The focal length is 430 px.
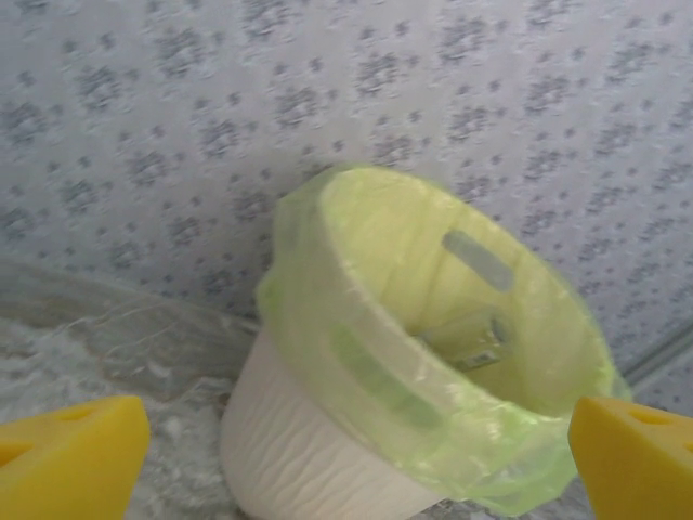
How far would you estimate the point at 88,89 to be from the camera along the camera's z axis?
0.397 m

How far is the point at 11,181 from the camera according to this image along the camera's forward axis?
1.458 feet

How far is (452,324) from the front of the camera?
48.7 cm

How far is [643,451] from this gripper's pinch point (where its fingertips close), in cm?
5.3

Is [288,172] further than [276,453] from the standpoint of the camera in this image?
Yes

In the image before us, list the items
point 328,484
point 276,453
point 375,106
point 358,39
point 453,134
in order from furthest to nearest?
point 453,134
point 375,106
point 358,39
point 276,453
point 328,484

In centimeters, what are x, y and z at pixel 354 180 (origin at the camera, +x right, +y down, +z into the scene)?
(0.2, -6.7, 35.8)

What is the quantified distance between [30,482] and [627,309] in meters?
0.821

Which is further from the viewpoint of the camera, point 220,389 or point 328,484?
point 220,389

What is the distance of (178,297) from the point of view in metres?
0.571

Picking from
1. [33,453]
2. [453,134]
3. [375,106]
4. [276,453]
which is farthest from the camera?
[453,134]

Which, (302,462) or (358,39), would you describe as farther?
(358,39)

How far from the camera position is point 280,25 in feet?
1.252

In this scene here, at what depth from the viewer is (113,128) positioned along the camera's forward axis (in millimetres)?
422

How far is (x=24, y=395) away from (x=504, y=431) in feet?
1.374

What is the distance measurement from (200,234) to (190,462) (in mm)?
252

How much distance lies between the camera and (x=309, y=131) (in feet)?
1.471

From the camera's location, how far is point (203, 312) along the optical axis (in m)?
0.561

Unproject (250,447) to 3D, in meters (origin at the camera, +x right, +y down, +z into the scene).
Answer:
(-0.091, 0.169, 0.381)

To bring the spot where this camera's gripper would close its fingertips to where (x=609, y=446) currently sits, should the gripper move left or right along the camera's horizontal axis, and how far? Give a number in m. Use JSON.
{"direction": "right", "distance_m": 0.048}

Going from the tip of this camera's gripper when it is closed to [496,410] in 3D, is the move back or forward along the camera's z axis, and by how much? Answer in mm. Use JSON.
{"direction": "forward", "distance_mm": 139}

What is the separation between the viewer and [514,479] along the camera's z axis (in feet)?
0.849

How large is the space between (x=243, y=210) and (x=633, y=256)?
0.563 metres

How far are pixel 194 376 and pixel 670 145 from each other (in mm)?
631

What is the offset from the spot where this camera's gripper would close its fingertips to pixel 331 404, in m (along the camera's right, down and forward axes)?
(-0.015, 0.061, 0.190)

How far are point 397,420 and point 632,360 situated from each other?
2.460 ft

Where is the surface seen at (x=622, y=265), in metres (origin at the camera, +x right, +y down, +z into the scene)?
(0.408, 0.008, 0.636)
